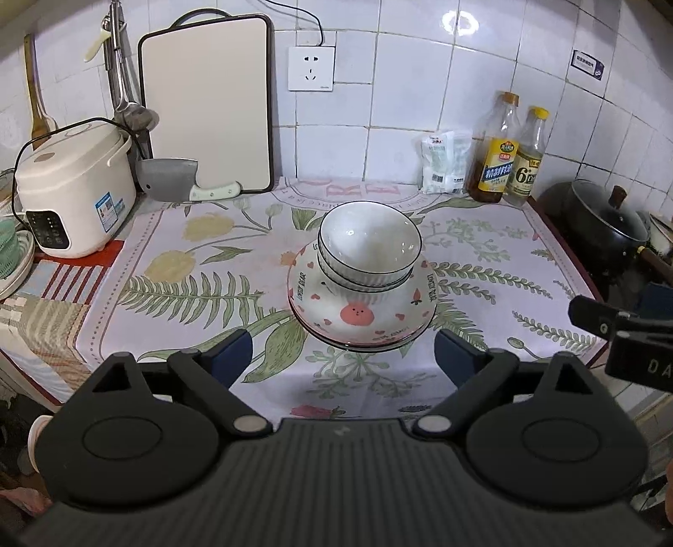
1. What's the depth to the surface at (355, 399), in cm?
39.1 centimetres.
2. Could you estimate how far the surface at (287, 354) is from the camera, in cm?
38.1 centimetres, roughly.
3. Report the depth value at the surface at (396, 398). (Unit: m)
0.397 metres, roughly.
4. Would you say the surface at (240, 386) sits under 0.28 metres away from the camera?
No.
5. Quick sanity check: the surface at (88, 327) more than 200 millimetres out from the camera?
Yes.
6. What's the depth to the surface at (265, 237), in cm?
Estimated at 54.0 centimetres.
